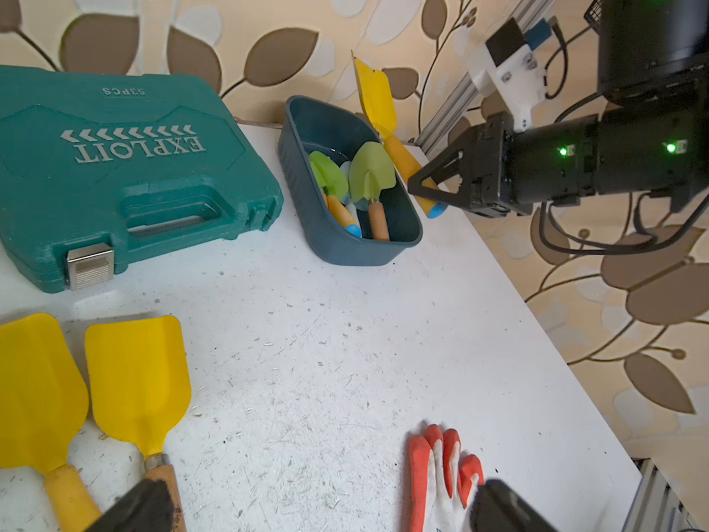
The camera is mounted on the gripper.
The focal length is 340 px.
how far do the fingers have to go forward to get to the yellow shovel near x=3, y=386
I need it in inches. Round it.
5 in
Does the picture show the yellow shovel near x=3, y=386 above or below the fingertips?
above
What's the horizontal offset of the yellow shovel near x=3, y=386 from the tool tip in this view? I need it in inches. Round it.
left by 8 in
